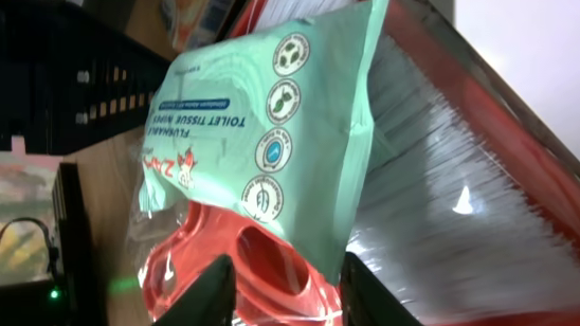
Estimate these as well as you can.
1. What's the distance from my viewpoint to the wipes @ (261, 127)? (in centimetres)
12.0 centimetres
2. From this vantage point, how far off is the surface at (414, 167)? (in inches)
4.6 inches
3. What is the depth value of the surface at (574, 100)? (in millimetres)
86 millimetres
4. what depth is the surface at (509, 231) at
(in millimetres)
95 millimetres
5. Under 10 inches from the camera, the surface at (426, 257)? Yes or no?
yes
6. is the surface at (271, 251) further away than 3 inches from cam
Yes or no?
yes
